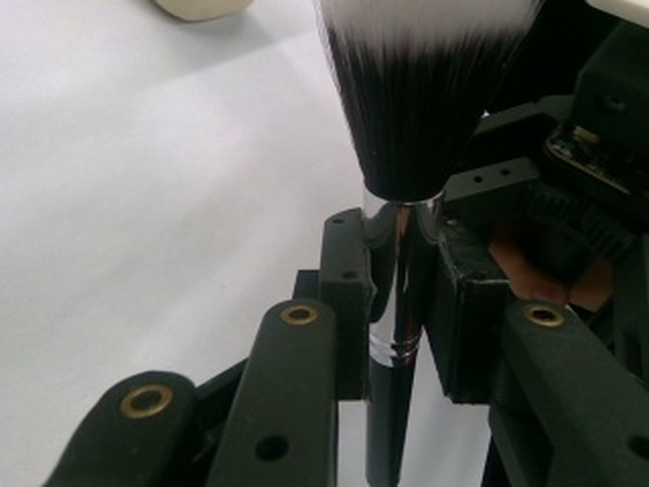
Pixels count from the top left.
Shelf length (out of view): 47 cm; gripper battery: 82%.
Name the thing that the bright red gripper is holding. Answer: The gripper is black, not red; it holds a makeup brush.
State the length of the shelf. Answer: The shelf is 47 cm long.
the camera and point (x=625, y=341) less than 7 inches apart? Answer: yes
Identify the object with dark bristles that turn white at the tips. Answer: A makeup brush.
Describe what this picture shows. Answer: A black robotic gripper holds a makeup brush with a shiny metal ferrule and white-tipped dark bristles above a white surface.
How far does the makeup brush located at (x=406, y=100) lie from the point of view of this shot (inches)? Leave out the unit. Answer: 2.7
